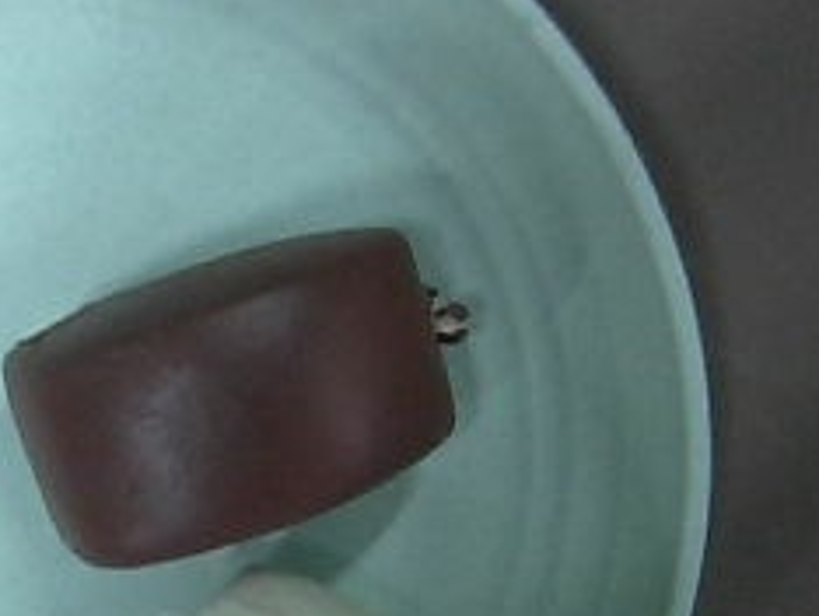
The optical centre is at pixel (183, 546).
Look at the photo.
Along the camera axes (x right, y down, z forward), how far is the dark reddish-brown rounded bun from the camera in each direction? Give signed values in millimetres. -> 7, -20, 216
